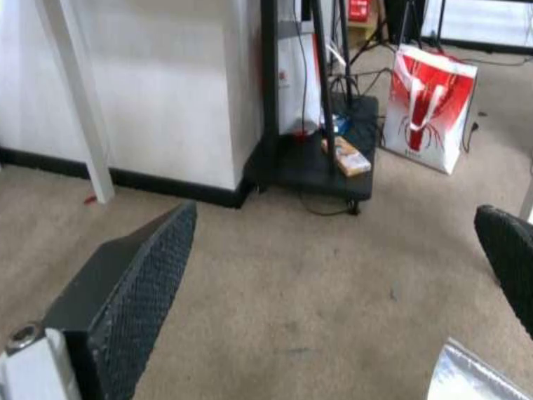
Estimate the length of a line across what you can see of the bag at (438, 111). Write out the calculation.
Physical size: about 27.9 cm
Opposite edges: (389, 101), (466, 118)
Size in the image = sqrt((466 - 389)^2 + (118 - 101)^2) = 79 px
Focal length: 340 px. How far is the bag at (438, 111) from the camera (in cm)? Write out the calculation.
Distance from the camera = focal length * physical size / size in the image = 340 * 27.9 / 79 = 120.1 cm
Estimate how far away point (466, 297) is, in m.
0.87
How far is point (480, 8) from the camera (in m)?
2.53
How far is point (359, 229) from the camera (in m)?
1.05
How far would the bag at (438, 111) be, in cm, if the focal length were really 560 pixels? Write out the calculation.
Distance from the camera = focal length * physical size / size in the image = 560 * 27.9 / 79 = 197.8 cm
